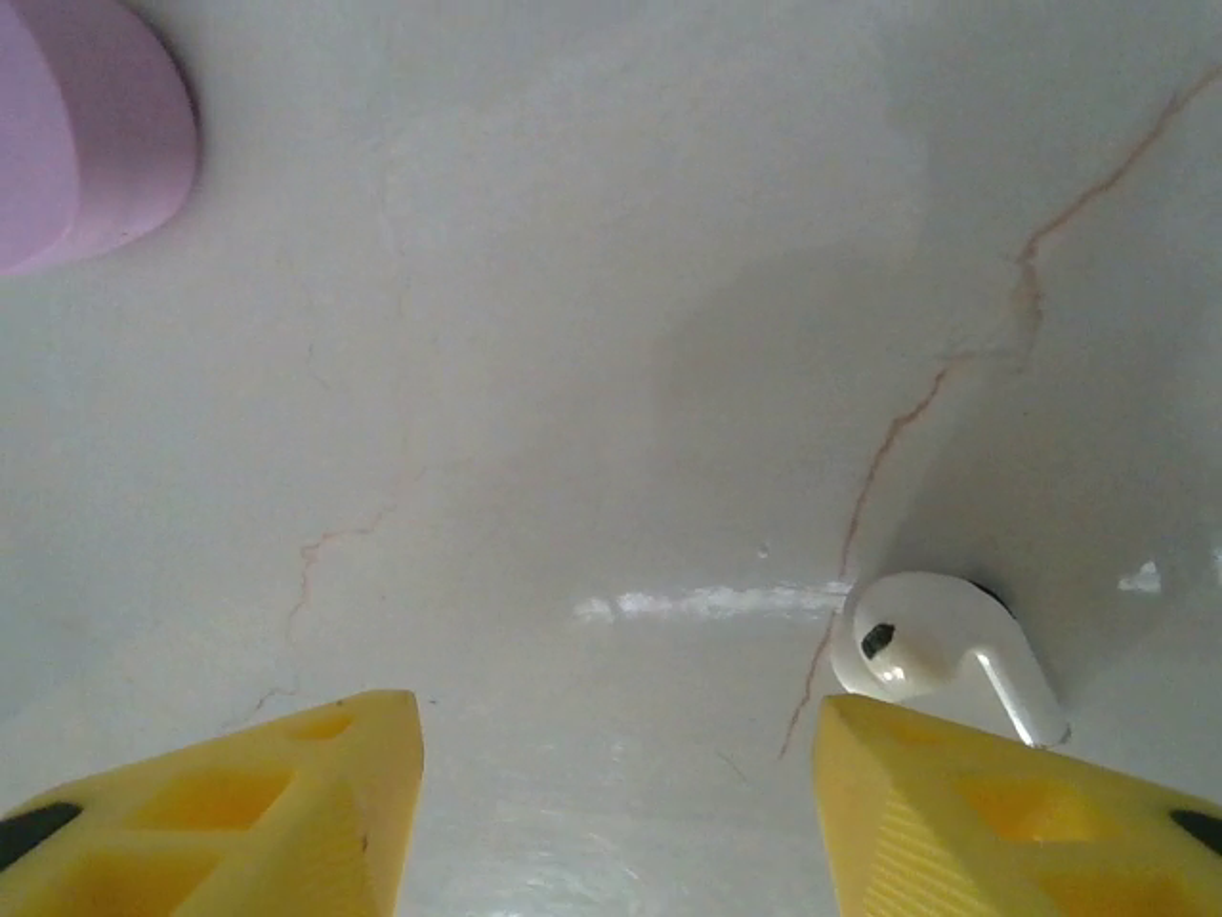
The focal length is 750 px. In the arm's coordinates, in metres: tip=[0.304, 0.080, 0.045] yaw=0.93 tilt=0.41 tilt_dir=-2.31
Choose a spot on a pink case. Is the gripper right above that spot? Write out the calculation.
Pink case: at (77, 134)
Spot straight below the gripper: (695, 596)
Offset right in the image ≈ -0.086 m
Offset up in the image ≈ 0.070 m
Image right, in the arm's axes = (cos(yaw), sin(yaw)) = (cos(0.93), sin(0.93)) = (0.598, 0.802)
Image up, in the arm's axes = (-sin(yaw), cos(yaw)) = (-0.802, 0.598)
Move = offset right * image right + offset up * image up = -0.086 * (0.598, 0.802) + 0.070 * (-0.802, 0.598) = (-0.108, -0.027) m
Goal = tip + move = (0.304, 0.080) + (-0.108, -0.027) = (0.196, 0.053) m
Length of the move = sqrt((-0.108)^2 + (-0.027)^2) = 0.111 m
Lined up (within 0.02 m)? 0.111 >= 0.02, so no
